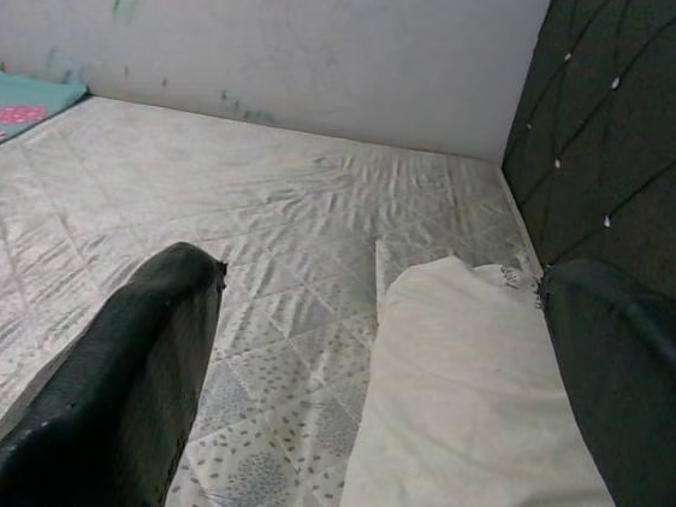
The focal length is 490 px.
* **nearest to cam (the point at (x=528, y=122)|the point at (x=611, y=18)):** The point at (x=611, y=18).
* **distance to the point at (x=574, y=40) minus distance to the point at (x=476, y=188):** -0.255 m.
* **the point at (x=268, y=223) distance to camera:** 0.971 m.
